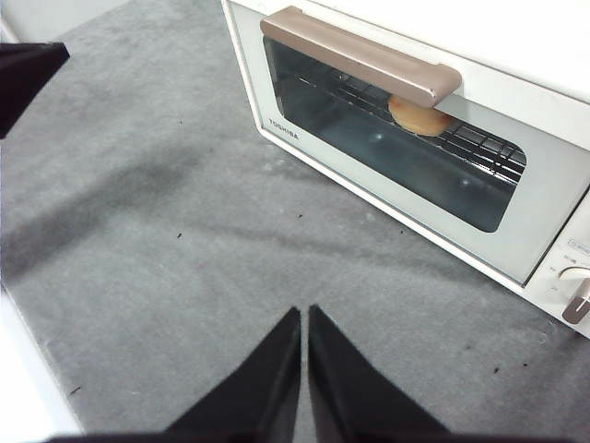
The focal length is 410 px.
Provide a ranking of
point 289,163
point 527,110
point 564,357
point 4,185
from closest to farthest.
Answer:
1. point 527,110
2. point 564,357
3. point 289,163
4. point 4,185

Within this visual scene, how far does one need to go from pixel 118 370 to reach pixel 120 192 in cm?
20.1

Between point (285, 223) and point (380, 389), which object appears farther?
point (285, 223)

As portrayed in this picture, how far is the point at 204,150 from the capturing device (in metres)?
0.49

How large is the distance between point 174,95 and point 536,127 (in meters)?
0.46

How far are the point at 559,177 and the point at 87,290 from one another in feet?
1.28

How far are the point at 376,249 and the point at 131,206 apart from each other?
265 millimetres

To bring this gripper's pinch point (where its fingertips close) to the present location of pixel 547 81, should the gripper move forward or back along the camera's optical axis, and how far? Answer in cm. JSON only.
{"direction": "forward", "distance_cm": 7.1}

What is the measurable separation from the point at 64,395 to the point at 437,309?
313 mm

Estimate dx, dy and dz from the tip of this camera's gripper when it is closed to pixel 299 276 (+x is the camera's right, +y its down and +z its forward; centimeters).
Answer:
(-0.4, 2.1, 25.4)

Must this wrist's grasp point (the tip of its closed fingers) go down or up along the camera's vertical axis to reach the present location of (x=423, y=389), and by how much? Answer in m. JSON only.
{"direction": "down", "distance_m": 0.096}

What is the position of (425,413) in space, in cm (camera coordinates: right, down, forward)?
(2.1, 3.3, 7.2)

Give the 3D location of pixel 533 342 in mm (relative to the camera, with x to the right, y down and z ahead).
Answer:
(177, 94, 320)

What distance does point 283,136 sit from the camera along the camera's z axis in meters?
0.44

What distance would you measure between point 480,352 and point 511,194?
0.429 ft

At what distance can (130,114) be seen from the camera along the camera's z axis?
54.2 cm

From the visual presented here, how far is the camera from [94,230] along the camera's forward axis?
1.431 feet

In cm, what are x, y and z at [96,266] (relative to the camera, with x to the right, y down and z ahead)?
(-20.2, 4.5, 41.0)

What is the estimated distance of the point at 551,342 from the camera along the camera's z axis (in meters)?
0.32

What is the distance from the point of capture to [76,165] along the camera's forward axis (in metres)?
0.50

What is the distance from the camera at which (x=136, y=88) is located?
1.886ft

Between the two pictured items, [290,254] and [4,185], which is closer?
[290,254]

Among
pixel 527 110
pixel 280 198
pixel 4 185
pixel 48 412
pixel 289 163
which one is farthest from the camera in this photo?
pixel 4 185

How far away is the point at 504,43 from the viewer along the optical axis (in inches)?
7.97

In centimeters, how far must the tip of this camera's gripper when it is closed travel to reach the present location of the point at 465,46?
17.3

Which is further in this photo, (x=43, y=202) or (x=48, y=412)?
(x=43, y=202)

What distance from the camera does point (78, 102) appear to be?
57.0 cm
